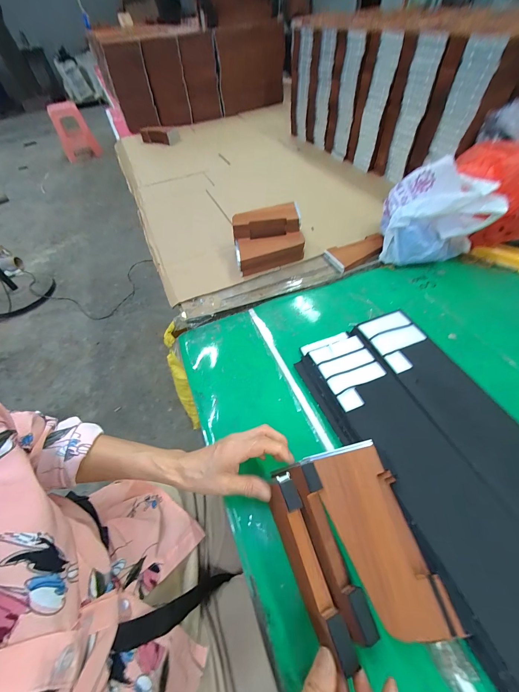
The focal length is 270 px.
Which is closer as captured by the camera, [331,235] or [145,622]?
[145,622]

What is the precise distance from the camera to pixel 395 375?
0.411 metres

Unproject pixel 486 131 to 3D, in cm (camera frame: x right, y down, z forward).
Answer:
(52.2, -49.3, 62.0)

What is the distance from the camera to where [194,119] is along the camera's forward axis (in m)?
1.579

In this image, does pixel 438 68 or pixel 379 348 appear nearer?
pixel 379 348

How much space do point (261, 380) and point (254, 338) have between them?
3.71 inches

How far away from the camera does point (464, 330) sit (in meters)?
0.480

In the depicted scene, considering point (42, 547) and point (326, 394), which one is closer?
point (42, 547)

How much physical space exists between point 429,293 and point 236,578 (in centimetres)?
60.5

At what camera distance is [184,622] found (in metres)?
0.320

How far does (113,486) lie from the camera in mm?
408

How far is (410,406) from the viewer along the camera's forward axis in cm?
37.8

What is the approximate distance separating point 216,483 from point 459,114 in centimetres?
91.7

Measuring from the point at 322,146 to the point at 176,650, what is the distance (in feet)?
4.608

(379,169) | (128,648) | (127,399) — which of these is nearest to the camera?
(128,648)

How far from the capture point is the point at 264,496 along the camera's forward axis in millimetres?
293

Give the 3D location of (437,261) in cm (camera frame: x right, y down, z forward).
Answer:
(39.7, -19.0, 60.4)

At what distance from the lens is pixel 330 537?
0.274 m

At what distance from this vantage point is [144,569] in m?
0.317

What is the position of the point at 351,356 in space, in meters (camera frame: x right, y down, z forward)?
(0.148, 0.018, 0.432)

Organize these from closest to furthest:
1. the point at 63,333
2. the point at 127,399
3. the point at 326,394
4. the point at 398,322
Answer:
the point at 326,394 → the point at 398,322 → the point at 127,399 → the point at 63,333

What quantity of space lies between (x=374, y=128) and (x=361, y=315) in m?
0.686

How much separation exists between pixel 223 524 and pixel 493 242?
0.749 m
